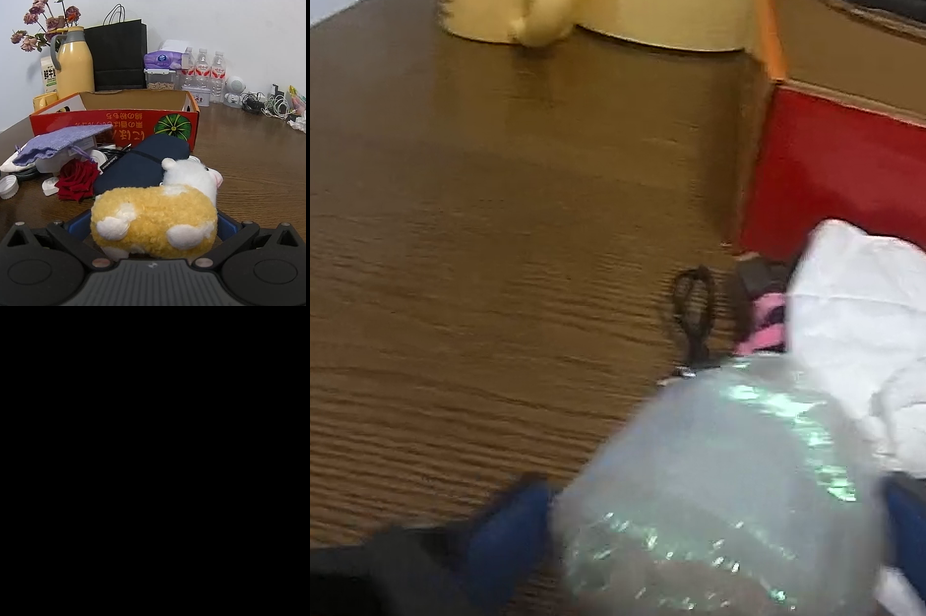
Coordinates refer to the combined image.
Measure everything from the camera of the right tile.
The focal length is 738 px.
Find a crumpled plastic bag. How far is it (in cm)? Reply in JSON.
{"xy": [722, 534], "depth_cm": 11.1}
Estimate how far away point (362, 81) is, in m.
0.359
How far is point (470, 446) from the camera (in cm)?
18.4
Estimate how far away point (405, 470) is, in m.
0.173
